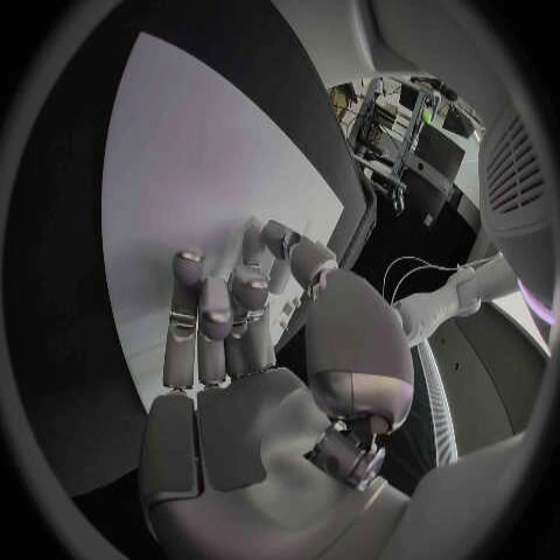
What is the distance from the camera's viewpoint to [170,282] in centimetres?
10.1

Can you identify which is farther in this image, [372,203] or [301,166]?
[372,203]

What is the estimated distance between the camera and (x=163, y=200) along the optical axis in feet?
0.234

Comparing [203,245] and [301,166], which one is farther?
[301,166]

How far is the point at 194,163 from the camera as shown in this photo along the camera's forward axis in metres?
0.074

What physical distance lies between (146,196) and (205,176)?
0.123 feet

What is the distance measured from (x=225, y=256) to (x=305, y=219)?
0.121 metres

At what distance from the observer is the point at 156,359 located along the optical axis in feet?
0.388

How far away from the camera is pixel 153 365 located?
0.117m

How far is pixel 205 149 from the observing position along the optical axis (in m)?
0.075

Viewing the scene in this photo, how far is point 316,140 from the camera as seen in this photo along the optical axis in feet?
0.477

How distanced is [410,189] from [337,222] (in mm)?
1029

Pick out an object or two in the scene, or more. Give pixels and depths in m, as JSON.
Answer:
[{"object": "board", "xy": [198, 153], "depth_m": 0.073}]

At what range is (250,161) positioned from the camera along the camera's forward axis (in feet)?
0.334

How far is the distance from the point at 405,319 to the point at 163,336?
50.5 cm

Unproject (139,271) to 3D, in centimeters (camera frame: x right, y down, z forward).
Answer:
(-8.7, -0.4, 7.7)

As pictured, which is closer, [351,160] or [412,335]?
[351,160]

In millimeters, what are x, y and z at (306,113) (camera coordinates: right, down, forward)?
(28, -124, 114)
